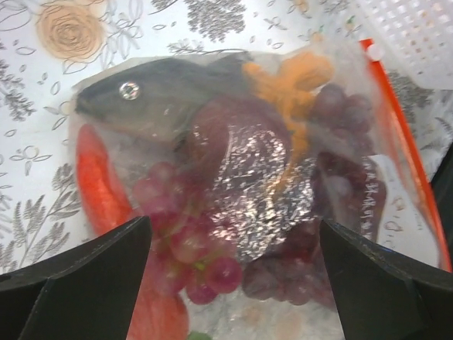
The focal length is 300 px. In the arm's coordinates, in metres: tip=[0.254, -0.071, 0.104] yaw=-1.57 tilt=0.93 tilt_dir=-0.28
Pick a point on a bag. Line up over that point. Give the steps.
Bag: pixel (240, 147)
Spot straight below the gripper: (227, 223)
Gap right in the image ≈ 0.006 m
Gap up in the image ≈ 0.040 m
Image right, in the arm's axes = (cos(yaw), sin(yaw)) = (cos(-1.57), sin(-1.57)) = (0.001, -1.000)
Image up, in the arm's axes = (-sin(yaw), cos(yaw)) = (1.000, 0.001)
Move = gap right × image right + gap up × image up = 0.006 × (0.001, -1.000) + 0.040 × (1.000, 0.001) = (0.040, -0.006) m
New position = tip + move = (0.254, -0.071) + (0.040, -0.006) = (0.294, -0.077) m
Length of the move = √(0.040² + (-0.006)²) = 0.040 m
Lined up to begin with (within 0.02 m)? 0.040 ≥ 0.02, so no
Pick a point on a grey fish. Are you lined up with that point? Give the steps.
Grey fish: pixel (149, 101)
Spot straight below the gripper: (227, 223)
Gap right in the image ≈ -0.039 m
Gap up in the image ≈ 0.066 m
Image right, in the arm's axes = (cos(yaw), sin(yaw)) = (cos(-1.57), sin(-1.57)) = (0.001, -1.000)
Image up, in the arm's axes = (-sin(yaw), cos(yaw)) = (1.000, 0.001)
Move = gap right × image right + gap up × image up = -0.039 × (0.001, -1.000) + 0.066 × (1.000, 0.001) = (0.066, 0.039) m
New position = tip + move = (0.254, -0.071) + (0.066, 0.039) = (0.320, -0.032) m
Length of the move = √(0.066² + 0.039²) = 0.077 m
Lined up (within 0.02 m)? 0.077 ≥ 0.02, so no
